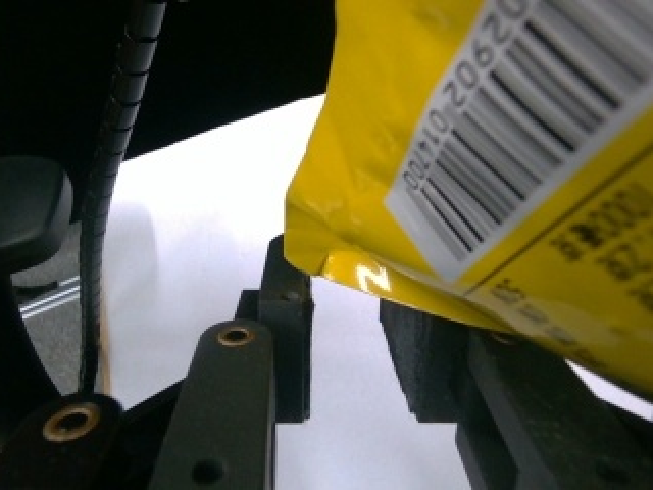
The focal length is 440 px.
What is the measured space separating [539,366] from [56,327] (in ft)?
4.193

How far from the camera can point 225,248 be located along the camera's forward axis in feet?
0.916

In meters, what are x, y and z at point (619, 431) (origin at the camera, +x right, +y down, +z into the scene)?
(0.037, 0.023, 0.057)

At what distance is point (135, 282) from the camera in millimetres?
271

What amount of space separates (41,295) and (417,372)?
1.353 m

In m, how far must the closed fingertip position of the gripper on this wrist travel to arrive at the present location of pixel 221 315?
0.151

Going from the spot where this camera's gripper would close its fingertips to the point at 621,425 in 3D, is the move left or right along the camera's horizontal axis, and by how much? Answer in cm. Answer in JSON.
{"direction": "right", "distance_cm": 3.3}

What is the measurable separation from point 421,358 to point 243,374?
36 millimetres

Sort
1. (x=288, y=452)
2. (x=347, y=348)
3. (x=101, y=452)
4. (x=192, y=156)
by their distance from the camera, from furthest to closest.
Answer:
(x=192, y=156) > (x=347, y=348) > (x=288, y=452) > (x=101, y=452)

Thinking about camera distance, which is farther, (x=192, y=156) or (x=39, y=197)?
(x=192, y=156)

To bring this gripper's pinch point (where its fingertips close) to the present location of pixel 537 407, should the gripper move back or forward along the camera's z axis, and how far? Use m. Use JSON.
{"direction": "back", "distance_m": 0.052}

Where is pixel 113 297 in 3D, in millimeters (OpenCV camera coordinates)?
(-131, 32, 266)

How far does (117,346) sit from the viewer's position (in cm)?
24.2

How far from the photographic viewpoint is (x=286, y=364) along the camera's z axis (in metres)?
0.083

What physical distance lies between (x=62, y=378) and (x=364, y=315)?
1.041 metres

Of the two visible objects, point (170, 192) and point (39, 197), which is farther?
point (170, 192)

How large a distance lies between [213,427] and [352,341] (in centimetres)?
17.4

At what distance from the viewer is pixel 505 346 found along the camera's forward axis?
0.239ft

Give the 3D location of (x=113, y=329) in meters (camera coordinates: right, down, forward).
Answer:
(-0.123, 0.049, 0.250)

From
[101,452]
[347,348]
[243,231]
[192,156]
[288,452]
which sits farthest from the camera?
[192,156]

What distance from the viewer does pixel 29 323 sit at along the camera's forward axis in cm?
111.8

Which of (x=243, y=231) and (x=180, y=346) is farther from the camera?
(x=243, y=231)

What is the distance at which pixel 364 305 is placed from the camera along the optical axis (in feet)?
0.782

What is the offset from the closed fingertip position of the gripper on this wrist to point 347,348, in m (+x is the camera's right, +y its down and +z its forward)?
(0.006, 0.043, 0.110)

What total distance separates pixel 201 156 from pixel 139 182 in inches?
2.01

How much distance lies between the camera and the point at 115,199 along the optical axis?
0.327m

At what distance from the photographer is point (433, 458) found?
183 mm
